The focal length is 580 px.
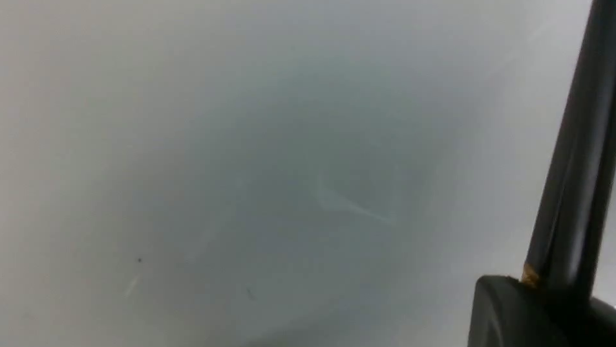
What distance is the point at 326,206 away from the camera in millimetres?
147

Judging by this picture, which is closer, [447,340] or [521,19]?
[521,19]

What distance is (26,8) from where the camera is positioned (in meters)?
0.125

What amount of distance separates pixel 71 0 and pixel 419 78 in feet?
0.259

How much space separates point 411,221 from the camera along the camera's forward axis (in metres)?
0.149

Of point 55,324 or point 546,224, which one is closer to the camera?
point 546,224

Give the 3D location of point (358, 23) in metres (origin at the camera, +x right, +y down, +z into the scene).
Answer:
(0.011, -0.034, 0.132)

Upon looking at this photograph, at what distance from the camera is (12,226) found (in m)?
0.141

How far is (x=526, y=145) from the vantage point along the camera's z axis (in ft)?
0.473

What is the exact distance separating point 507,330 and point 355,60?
69mm

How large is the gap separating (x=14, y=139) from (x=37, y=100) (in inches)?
0.44

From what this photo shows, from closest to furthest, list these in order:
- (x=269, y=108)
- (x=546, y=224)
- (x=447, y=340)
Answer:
(x=546, y=224), (x=269, y=108), (x=447, y=340)

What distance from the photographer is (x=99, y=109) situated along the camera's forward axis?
0.441 ft

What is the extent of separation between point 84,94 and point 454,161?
0.089 metres

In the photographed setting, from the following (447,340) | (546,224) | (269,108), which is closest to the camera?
(546,224)

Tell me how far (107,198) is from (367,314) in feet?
0.240

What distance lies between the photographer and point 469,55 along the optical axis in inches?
5.35

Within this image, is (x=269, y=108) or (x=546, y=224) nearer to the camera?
(x=546, y=224)

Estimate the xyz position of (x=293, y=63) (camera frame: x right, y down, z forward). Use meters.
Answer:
(-0.003, -0.025, 0.134)

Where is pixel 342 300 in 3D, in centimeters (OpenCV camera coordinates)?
(0.9, 3.4, 15.5)

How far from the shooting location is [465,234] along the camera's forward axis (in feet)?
0.496

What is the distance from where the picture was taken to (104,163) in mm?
139

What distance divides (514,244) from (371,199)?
4.0cm
